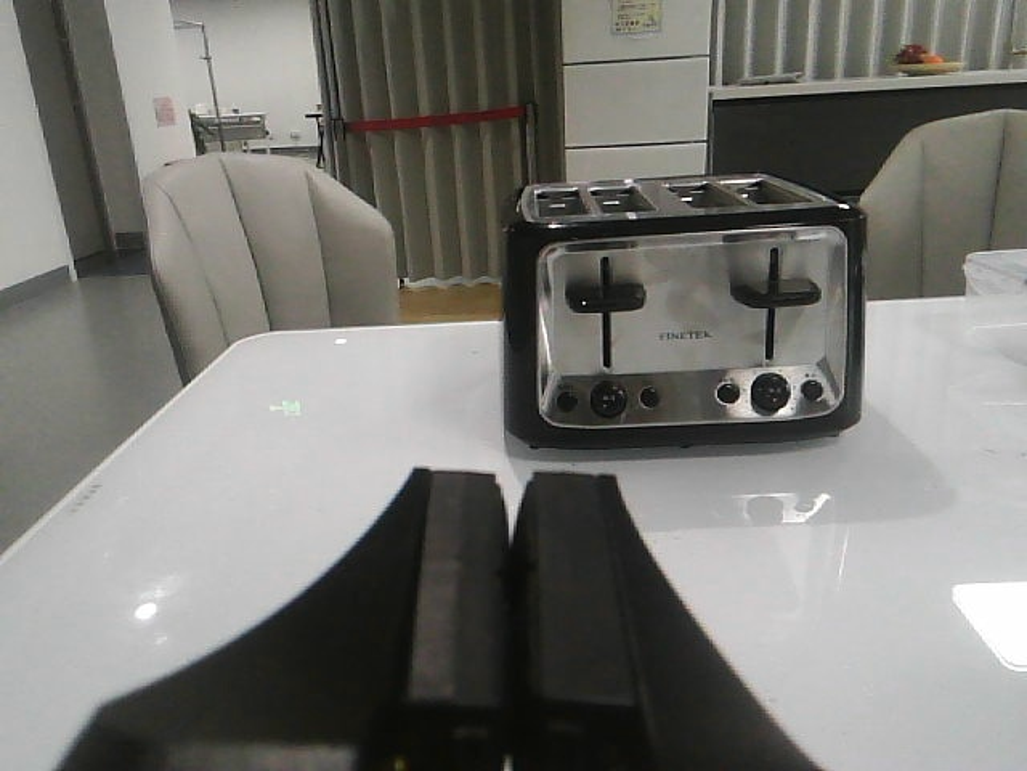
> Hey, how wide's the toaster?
25.0 centimeters
